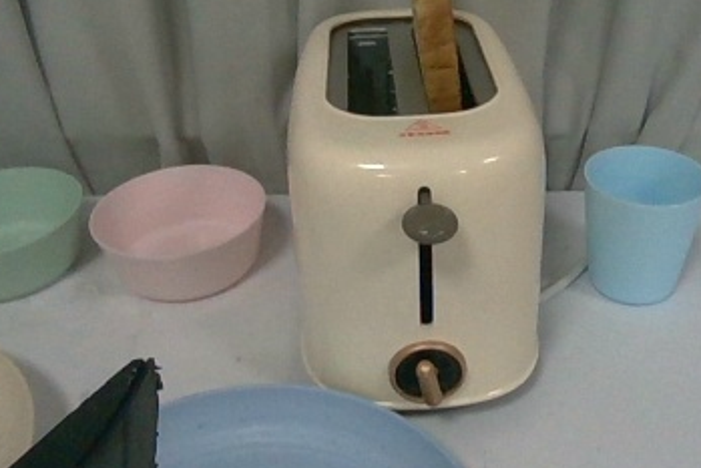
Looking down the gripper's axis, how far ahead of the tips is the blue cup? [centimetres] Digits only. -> 31.6
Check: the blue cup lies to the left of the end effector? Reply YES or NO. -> NO.
